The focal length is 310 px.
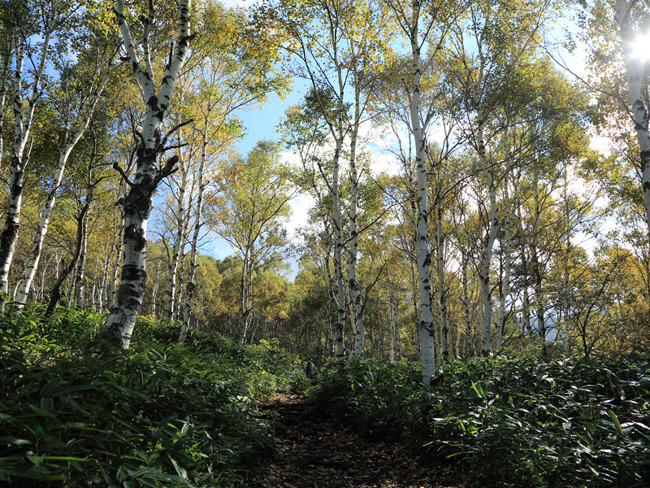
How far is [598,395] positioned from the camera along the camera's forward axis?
4181 millimetres

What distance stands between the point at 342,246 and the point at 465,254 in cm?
816

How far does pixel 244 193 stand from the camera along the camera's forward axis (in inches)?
730

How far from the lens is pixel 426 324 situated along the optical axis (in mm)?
6145

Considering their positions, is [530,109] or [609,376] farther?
[530,109]

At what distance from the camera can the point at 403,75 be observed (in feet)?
40.3

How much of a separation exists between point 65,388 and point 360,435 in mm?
5008

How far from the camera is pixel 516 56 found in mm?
10470

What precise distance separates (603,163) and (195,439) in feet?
58.2

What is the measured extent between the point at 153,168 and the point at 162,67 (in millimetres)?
11833

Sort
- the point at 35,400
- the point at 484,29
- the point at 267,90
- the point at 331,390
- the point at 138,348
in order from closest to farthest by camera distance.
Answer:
the point at 35,400 < the point at 138,348 < the point at 331,390 < the point at 484,29 < the point at 267,90

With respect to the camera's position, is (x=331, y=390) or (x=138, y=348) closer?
(x=138, y=348)

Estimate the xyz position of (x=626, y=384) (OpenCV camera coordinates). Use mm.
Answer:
(4254, 1974, 4247)

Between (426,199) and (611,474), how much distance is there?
5.06 m

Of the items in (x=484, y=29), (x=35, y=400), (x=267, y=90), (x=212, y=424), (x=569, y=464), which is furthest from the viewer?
(x=267, y=90)

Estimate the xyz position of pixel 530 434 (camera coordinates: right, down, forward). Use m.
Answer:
(2.39, 2.21, 3.54)

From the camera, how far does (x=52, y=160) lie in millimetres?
15394

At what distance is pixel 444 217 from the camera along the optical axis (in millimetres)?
17951

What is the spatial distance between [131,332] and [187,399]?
1.17 meters

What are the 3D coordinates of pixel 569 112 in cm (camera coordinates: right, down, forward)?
(925, -496, 1150)

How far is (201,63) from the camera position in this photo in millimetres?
13437

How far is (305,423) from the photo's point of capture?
6.83 metres

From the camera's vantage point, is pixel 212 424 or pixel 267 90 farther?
pixel 267 90
